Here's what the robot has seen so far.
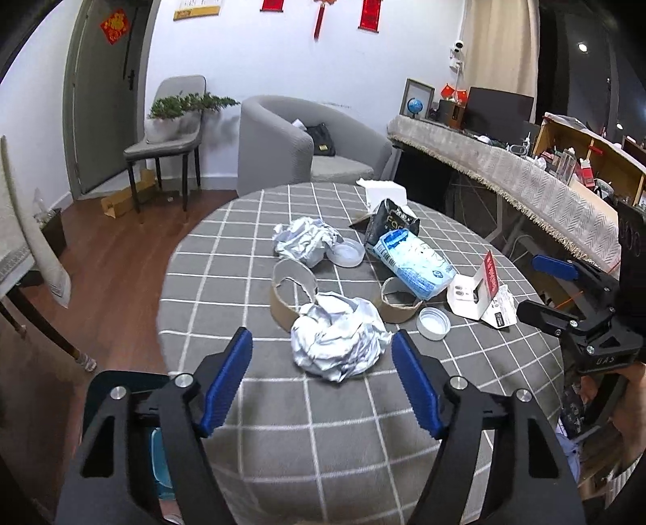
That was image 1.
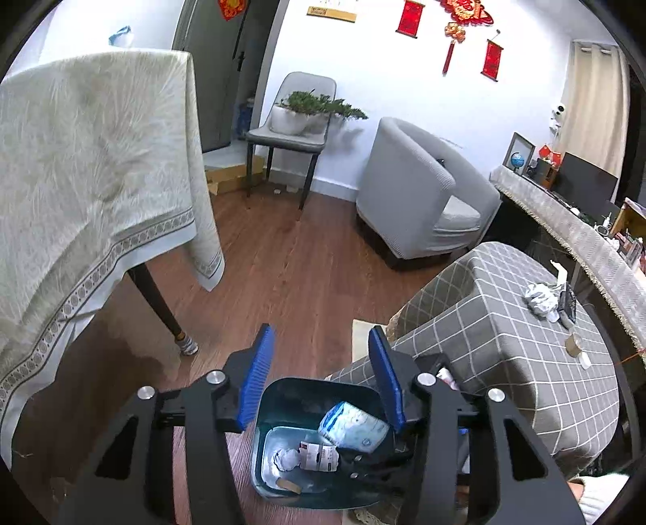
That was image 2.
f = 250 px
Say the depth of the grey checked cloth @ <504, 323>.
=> 23.7 cm
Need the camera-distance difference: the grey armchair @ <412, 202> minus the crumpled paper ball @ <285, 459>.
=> 53.7 cm
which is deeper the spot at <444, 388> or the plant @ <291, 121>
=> The plant @ <291, 121>
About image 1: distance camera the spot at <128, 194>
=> 120.1 cm
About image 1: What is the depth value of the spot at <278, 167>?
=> 92.0 cm
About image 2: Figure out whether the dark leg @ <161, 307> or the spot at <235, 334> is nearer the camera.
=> The dark leg @ <161, 307>
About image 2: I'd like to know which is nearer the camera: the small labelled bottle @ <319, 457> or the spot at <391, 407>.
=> The spot at <391, 407>
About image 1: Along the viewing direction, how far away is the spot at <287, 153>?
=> 84.7 cm
